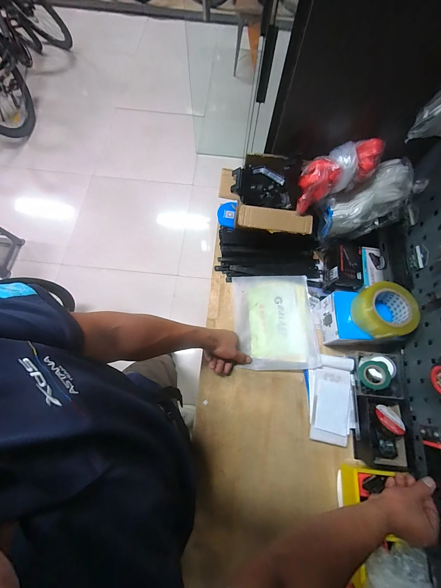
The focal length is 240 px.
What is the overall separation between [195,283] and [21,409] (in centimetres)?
138.6

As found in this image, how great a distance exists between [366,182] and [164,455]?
26.78 inches

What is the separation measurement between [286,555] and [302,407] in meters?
0.282

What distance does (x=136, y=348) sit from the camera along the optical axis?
40.6 centimetres

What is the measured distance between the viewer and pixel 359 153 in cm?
53.1

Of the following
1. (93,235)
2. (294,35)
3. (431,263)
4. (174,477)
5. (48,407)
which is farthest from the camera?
(93,235)

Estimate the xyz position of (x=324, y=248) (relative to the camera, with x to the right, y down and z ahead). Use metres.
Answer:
(0.297, -0.131, 0.701)

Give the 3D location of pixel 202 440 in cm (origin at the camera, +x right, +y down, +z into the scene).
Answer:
(-4.0, 33.6, 56.2)

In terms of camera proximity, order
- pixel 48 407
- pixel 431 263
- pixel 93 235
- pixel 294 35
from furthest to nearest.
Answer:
pixel 93 235
pixel 431 263
pixel 294 35
pixel 48 407

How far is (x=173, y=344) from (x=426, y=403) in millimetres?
520

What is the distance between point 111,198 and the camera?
179.5cm

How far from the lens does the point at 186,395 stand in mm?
1318

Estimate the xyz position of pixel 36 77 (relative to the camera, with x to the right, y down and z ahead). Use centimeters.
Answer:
(-146.5, -172.8, 194.8)

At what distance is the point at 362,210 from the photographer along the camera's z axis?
569 mm

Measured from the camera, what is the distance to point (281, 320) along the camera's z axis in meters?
0.653

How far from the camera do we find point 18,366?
0.213 m

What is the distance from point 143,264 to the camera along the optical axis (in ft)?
5.348

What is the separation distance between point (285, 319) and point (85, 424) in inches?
20.62

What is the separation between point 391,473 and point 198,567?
420mm

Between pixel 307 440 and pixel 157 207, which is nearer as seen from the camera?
pixel 307 440

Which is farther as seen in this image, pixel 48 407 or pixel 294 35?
pixel 294 35

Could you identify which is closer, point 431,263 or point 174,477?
point 174,477

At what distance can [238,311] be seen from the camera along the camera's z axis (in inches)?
26.05
